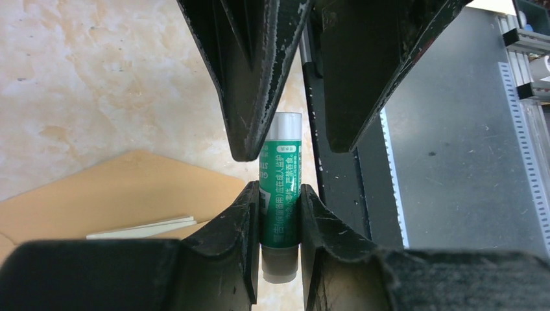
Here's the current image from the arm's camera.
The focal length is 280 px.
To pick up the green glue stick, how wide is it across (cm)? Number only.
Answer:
1.6
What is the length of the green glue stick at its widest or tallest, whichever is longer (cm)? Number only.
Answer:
7.6
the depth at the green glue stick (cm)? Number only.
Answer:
11.9
